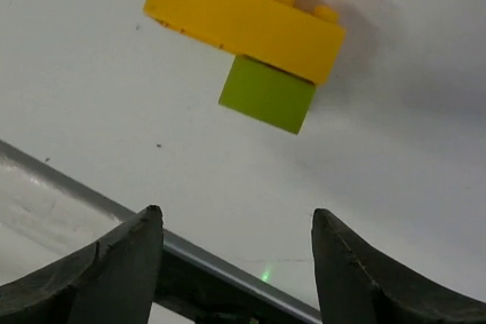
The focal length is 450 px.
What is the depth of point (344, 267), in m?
0.095
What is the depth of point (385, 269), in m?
0.091
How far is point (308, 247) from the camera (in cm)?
28.0
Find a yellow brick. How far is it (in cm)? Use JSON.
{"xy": [210, 8], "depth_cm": 14.5}
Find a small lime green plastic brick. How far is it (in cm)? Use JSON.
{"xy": [259, 89], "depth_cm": 16.3}
